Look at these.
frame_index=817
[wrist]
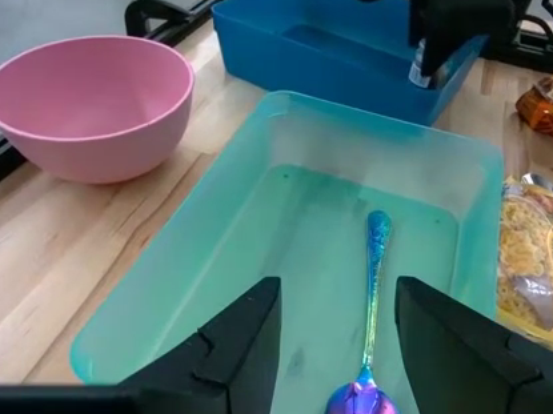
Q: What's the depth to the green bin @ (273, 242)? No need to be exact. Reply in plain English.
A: Maybe 13 inches.
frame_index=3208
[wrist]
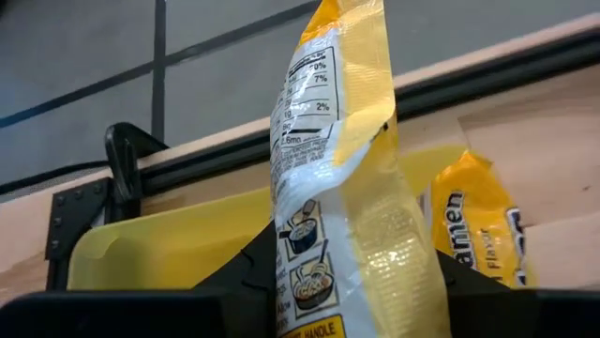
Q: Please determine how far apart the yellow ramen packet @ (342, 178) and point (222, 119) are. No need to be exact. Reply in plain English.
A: 52 inches
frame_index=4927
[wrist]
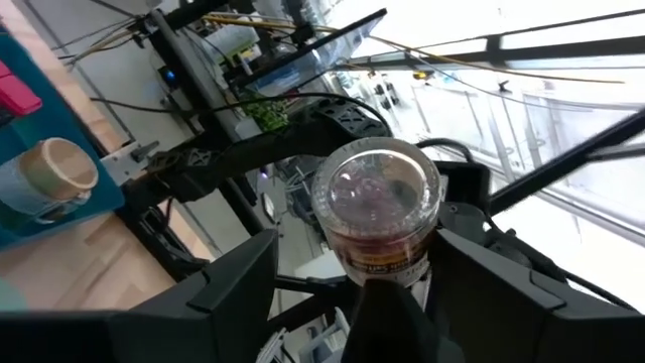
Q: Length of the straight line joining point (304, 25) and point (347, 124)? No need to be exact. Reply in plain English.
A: Best guess: 28 inches.
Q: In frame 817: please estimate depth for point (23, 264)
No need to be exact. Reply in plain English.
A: Its depth is about 12 inches.
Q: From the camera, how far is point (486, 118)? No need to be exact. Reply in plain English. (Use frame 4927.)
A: 132 inches from the camera.
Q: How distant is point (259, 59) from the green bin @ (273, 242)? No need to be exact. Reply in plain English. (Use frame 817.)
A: approx 9 inches
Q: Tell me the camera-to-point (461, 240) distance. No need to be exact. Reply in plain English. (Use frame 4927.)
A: 4 inches.
